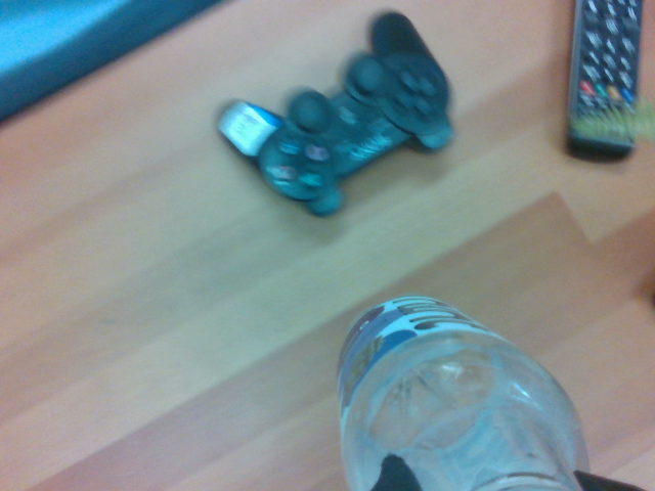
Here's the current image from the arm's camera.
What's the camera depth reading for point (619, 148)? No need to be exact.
around 0.42 m
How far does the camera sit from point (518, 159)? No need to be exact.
around 0.42 m
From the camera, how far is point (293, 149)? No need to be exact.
around 0.36 m
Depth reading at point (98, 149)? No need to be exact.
around 0.41 m
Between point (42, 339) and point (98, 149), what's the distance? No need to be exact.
around 0.13 m
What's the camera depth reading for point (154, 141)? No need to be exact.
around 0.41 m
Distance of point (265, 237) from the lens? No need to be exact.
around 0.41 m
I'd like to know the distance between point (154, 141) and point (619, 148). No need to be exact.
around 0.31 m
